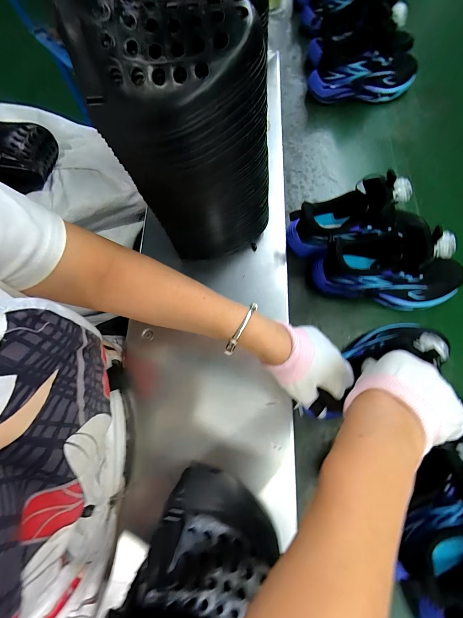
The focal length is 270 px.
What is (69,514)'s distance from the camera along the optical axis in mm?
220

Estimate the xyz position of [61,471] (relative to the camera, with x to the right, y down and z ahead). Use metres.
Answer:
(-0.130, 0.124, 0.206)

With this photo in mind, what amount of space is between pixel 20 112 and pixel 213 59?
2.306 ft

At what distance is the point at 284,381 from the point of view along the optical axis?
0.296 m

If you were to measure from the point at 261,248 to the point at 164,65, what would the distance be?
0.271m

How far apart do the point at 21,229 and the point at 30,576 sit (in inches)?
10.18

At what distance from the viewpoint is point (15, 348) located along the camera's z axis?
16.3 centimetres

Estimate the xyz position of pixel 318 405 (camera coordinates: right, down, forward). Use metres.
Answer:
(0.101, 0.111, 0.312)

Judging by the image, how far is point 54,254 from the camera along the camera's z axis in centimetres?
22.8

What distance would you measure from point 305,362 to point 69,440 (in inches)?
8.75

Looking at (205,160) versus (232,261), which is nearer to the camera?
(205,160)

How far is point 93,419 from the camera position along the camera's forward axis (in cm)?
24.5

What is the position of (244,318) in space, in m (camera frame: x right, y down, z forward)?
(0.014, 0.010, 0.291)

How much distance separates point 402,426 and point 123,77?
34.1cm

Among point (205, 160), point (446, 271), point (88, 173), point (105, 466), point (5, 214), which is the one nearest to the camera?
point (5, 214)

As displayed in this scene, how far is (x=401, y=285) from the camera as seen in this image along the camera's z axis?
1.269 ft

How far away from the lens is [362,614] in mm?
131

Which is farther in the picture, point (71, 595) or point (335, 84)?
point (335, 84)

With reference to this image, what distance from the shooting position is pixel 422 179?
60.0cm

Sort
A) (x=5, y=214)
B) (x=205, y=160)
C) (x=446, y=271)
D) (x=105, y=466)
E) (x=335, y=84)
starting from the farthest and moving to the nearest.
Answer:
(x=335, y=84) > (x=446, y=271) > (x=105, y=466) > (x=205, y=160) > (x=5, y=214)

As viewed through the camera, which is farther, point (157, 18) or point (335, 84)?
point (335, 84)

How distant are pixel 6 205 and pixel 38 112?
0.641 m

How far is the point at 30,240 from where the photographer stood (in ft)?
0.684
